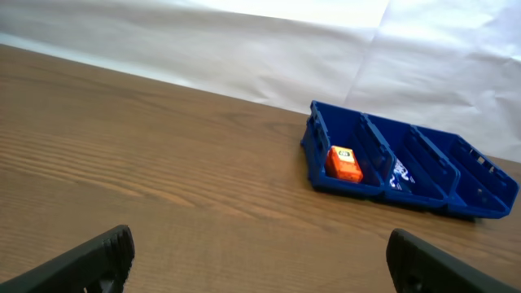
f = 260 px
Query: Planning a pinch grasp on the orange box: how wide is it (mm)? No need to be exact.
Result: about 48 millimetres
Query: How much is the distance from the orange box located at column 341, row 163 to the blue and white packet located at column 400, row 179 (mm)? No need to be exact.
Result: about 112 millimetres
